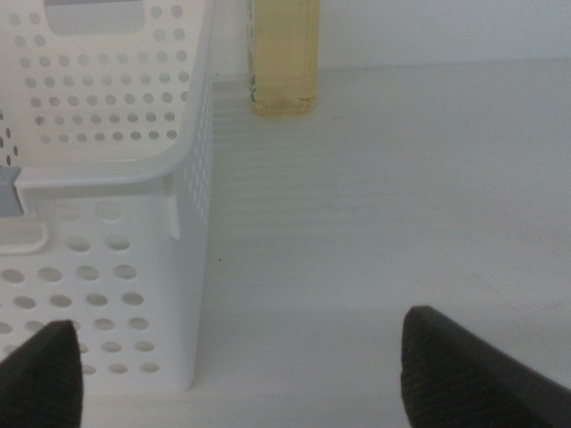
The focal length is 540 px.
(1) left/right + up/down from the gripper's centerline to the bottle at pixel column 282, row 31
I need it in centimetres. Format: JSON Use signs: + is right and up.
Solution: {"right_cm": 4.6, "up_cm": 5.2}
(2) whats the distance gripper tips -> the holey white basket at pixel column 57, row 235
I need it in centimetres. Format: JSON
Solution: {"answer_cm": 11.0}
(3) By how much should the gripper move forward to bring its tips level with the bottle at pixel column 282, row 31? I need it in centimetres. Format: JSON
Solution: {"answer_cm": 41.3}
